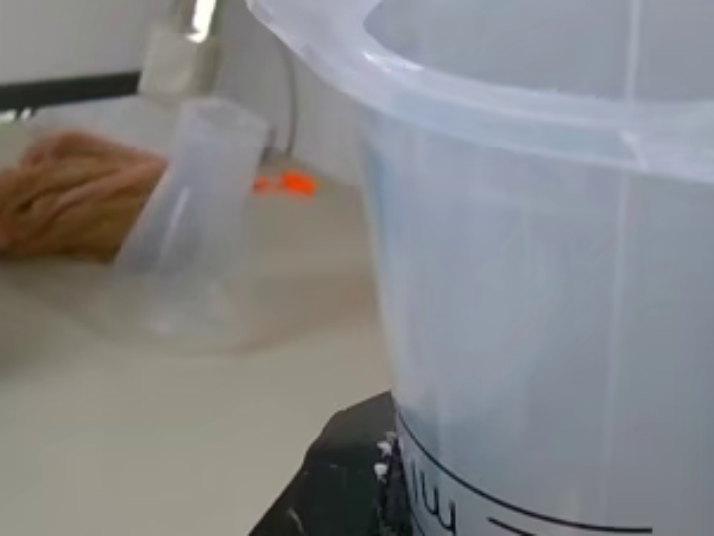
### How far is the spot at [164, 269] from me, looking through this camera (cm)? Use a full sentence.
The distance from the camera to the spot at [164, 269] is 56.1 cm.

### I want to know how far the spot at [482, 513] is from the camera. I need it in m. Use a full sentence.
In this image, the depth of the spot at [482, 513] is roughly 0.067 m.

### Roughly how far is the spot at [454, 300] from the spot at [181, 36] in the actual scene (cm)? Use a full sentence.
The actual distance between the spot at [454, 300] and the spot at [181, 36] is close to 97.9 cm.

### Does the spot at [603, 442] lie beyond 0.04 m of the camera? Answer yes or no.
Yes

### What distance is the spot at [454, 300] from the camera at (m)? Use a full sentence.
Seen from the camera, the spot at [454, 300] lies at a depth of 0.061 m.

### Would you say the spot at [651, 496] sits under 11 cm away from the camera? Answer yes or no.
Yes

